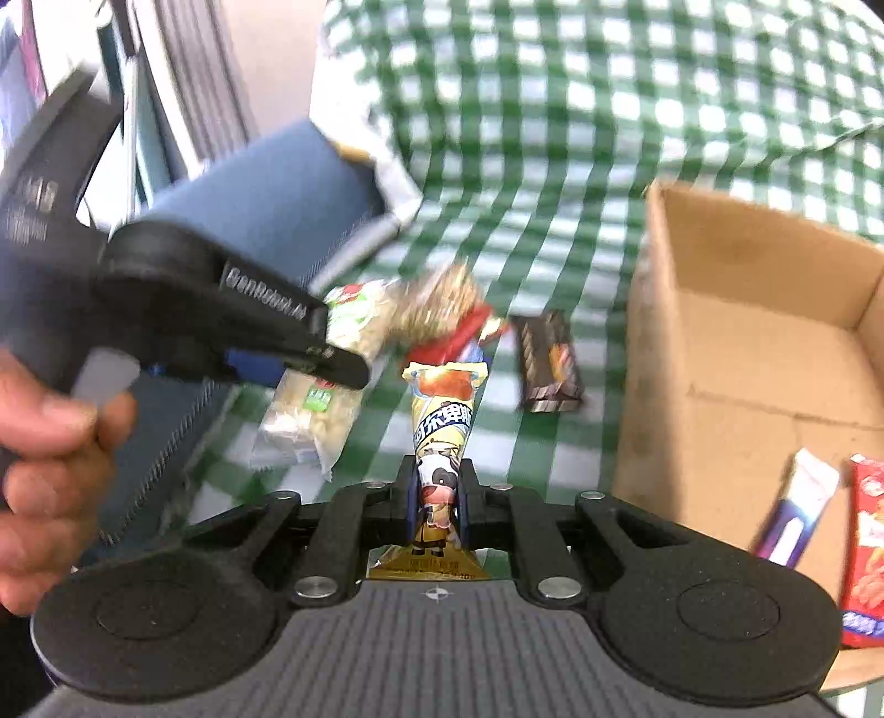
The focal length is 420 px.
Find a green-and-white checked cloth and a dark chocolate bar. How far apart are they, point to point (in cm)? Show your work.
Green-and-white checked cloth: at (532, 118), depth ≈ 45.5 cm
Dark chocolate bar: at (547, 362), depth ≈ 32.5 cm
Difference in the image plane ≈ 32.3 cm
Depth difference = 45.5 - 32.5 = 13.0 cm
Total distance = √(difference in the image plane² + depth difference²) = √(32.3² + 13.0²) = 34.8 cm
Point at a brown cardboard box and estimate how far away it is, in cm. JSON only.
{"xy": [756, 325], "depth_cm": 29.7}
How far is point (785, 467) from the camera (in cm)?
20.7
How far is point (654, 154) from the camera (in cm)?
42.2
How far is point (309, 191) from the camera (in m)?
0.41
